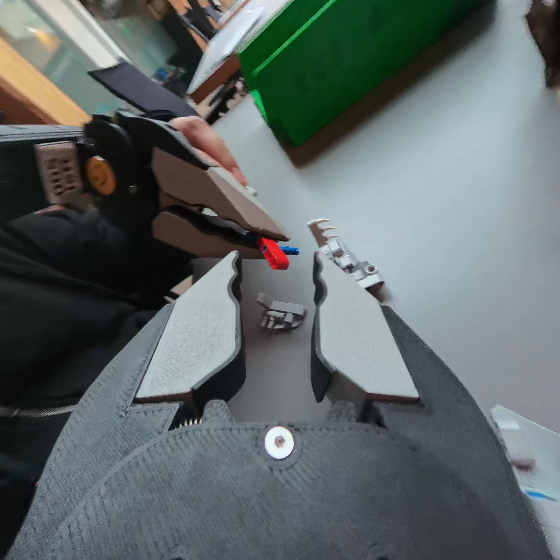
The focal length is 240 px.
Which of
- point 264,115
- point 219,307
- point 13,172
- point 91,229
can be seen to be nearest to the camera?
point 219,307

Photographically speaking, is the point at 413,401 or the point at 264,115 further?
the point at 264,115

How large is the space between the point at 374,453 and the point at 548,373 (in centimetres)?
12.0

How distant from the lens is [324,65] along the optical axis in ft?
0.893

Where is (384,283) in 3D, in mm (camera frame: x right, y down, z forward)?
(75, 3, 174)

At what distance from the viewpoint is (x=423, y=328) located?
5.78 inches

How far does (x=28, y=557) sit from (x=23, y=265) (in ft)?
1.174

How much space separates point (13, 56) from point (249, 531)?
1.172 m

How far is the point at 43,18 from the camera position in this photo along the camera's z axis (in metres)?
2.856

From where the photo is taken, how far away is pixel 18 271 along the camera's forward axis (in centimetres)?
27.2

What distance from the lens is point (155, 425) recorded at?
0.056 metres

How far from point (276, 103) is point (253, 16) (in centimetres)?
60.9

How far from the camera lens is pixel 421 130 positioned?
0.229 meters

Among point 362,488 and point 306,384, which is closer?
point 362,488

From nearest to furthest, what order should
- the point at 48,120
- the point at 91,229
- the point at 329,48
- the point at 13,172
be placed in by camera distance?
the point at 13,172, the point at 329,48, the point at 91,229, the point at 48,120

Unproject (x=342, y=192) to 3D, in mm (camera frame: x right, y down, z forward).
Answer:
(63, -90, 247)

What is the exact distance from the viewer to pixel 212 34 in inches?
106.89

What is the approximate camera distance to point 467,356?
129 millimetres

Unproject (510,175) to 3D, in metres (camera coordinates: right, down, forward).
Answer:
(0.155, -0.070, 0.163)

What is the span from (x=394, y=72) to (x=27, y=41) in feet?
15.357

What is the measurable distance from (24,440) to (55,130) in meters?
0.257

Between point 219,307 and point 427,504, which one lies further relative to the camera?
point 219,307

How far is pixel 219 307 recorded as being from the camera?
9.2cm
